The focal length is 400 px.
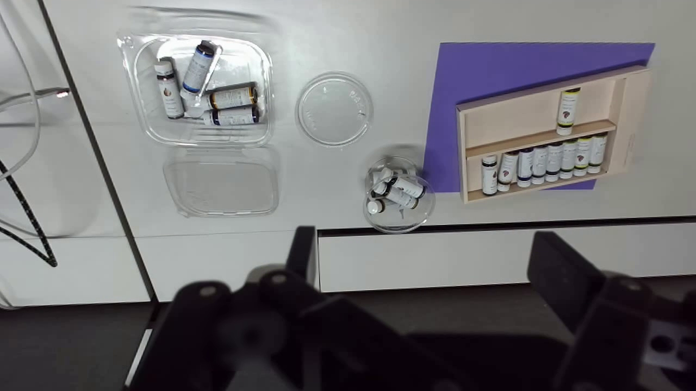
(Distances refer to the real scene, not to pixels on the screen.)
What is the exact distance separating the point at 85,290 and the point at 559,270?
895 mm

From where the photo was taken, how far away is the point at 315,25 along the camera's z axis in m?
0.545

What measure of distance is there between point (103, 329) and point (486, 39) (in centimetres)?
87.0

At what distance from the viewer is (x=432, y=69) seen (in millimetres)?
594

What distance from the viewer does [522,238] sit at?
0.805 metres

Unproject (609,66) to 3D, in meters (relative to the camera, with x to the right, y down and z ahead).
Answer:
(0.396, -0.200, 0.610)

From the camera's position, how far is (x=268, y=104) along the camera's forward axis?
60.3 centimetres

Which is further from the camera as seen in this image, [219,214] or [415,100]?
[219,214]

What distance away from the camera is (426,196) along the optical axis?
67.5cm

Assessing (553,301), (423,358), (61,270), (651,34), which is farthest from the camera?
(61,270)

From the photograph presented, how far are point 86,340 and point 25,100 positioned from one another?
47.0cm

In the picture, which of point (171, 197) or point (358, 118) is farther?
point (171, 197)

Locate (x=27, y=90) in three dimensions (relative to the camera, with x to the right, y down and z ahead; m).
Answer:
(-0.452, -0.151, 0.560)

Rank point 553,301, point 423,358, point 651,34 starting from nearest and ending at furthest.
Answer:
1. point 423,358
2. point 553,301
3. point 651,34

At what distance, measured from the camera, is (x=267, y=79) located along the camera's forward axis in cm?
58.1

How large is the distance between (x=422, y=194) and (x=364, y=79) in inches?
8.32

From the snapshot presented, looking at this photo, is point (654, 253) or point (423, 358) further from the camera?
point (654, 253)

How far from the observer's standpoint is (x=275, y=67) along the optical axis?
1.880 ft

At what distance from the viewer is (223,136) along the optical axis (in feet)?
2.039

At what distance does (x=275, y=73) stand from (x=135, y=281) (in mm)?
511

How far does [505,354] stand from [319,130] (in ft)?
1.867

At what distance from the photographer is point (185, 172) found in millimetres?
653

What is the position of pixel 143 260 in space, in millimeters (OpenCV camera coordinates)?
(-391, 120, 756)
